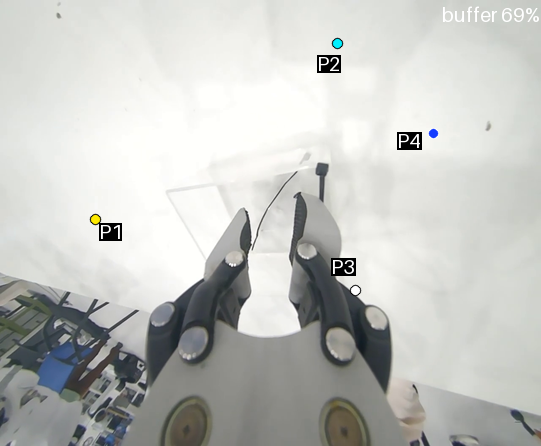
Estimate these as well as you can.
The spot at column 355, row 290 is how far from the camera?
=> About 0.170 m from the camera.
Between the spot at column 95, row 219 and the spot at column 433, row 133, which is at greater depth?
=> the spot at column 95, row 219
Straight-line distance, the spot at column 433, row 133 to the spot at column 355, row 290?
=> Around 0.136 m, point to point.
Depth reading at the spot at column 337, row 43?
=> Depth: 0.087 m.
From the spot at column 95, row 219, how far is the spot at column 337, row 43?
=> I'd say 0.289 m.
